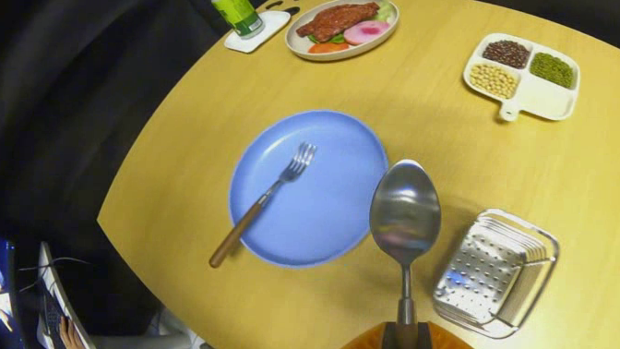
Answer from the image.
[request] Where along the depth axis is the spoon at (404, 214), counting from the camera in inches? A rough figure will do. Leave out the unit.
[reply] 6
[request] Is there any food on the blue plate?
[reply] No, just a fork.
[request] camera to the fork at (264, 201) distance pls
In inches, please. A rough figure will do. Leave out the unit.
[reply] 14
[request] I want to know how far the surface at (193, 276) is from the camera. In inches, please. A rough figure will do. Leave out the unit.
[reply] 15
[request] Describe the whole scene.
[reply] A light wooden table holds a blue plate with a fork on it, a metal basket with holes, and a white divided dish with what look like beans or seeds. At the far side are an oval plate of food and a green container on a small white base. A metal spoon points up from the bottom of the view, and the area to the left of the table is dark.
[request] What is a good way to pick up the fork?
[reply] Grip it around the brown handle, which sticks out past the rim of the plate, and lift it gently.
[request] What's the camera depth reading for the surface at (353, 6) in inches? A rough figure will do. Leave out the unit.
[reply] 19
